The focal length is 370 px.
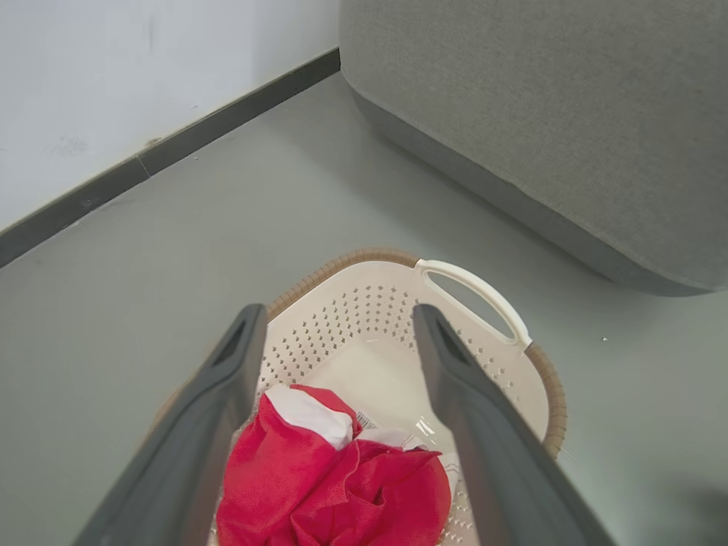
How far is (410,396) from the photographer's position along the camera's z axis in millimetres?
437

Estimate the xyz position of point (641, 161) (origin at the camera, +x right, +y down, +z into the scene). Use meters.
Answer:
(0.253, -0.102, 0.341)

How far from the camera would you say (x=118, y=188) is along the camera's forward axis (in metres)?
0.613

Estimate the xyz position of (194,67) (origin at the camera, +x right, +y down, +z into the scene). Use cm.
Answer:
(-27.5, -33.4, 58.9)

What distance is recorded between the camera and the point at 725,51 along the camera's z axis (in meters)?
0.269

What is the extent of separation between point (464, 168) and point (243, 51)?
17.06 inches

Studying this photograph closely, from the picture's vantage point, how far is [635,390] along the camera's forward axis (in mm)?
454

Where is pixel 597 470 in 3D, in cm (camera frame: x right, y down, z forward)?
(26.3, 22.3, 40.5)

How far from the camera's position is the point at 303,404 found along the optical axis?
342 mm

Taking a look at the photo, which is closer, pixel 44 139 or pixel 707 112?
pixel 707 112

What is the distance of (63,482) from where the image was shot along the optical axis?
0.384m

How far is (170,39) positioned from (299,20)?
0.243 metres

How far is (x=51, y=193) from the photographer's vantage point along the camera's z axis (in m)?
0.542

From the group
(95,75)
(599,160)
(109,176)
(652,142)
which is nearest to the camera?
(652,142)

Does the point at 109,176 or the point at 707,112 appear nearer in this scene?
the point at 707,112

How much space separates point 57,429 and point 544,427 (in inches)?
21.23

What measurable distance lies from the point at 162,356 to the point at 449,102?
1.597ft

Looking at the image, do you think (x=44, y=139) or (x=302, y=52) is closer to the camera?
(x=44, y=139)

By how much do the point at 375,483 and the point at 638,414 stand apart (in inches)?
13.24

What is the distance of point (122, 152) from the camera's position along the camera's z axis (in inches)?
23.09

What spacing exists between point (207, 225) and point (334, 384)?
336 millimetres

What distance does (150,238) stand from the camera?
57.2 centimetres

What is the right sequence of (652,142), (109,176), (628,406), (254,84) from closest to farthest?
1. (652,142)
2. (628,406)
3. (109,176)
4. (254,84)
